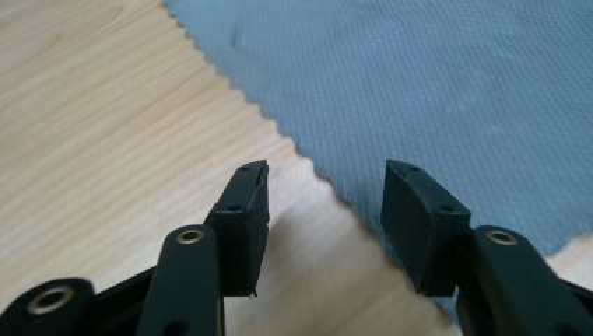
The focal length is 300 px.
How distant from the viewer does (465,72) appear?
13.8 centimetres

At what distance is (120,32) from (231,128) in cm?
11.4

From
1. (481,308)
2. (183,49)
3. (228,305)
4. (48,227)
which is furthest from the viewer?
(183,49)

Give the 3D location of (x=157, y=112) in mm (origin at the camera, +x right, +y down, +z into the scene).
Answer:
(-69, -28, 150)

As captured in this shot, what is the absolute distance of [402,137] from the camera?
0.413ft

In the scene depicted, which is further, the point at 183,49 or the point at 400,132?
the point at 183,49

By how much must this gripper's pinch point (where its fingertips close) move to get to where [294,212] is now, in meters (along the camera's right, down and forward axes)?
(-0.010, 0.009, 0.002)

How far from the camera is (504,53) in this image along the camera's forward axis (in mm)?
140

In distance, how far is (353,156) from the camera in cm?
12.5

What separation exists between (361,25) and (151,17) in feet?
0.432

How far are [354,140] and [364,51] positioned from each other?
0.055m

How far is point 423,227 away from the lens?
71mm

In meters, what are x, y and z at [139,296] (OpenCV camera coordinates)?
(-0.034, 0.027, 0.065)

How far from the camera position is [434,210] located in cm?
6.8

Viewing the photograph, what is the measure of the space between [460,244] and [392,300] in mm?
38

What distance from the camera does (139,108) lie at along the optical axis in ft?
0.502

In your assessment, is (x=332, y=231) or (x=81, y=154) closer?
(x=332, y=231)

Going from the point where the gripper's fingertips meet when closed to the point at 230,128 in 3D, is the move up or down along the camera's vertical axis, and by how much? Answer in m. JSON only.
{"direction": "up", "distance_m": 0.026}

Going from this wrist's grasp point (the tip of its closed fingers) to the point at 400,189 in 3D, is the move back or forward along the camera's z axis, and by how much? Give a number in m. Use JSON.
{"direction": "back", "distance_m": 0.031}

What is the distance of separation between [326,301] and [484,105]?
10.3 cm

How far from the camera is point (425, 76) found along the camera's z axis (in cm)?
14.0

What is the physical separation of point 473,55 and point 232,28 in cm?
12.8

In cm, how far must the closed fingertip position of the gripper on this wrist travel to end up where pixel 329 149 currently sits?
2.1

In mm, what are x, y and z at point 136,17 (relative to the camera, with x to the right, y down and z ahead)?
(-103, -97, 194)

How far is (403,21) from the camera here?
0.160m

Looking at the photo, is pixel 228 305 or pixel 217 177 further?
pixel 217 177

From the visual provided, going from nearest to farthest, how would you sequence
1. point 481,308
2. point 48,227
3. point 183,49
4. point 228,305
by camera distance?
point 481,308
point 228,305
point 48,227
point 183,49
